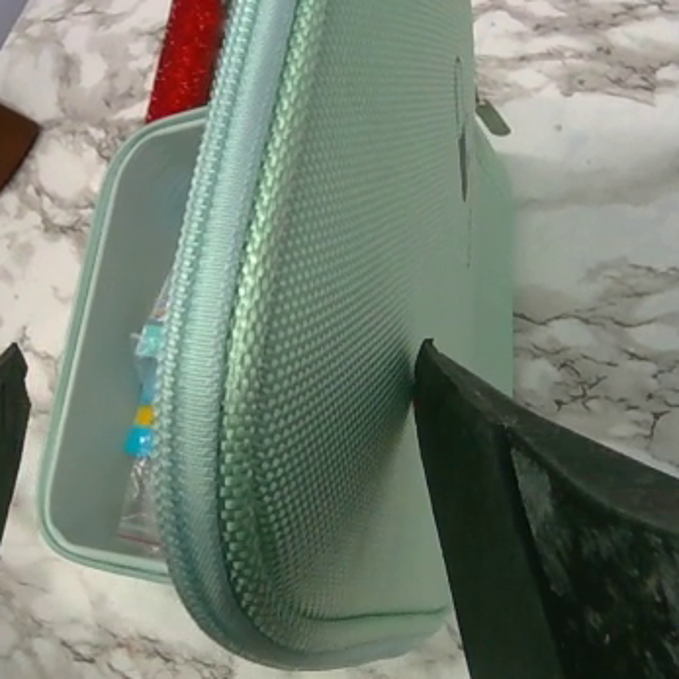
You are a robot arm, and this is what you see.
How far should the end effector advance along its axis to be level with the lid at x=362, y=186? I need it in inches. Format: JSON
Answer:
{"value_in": 0.7}
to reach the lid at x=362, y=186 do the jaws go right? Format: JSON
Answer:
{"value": true}
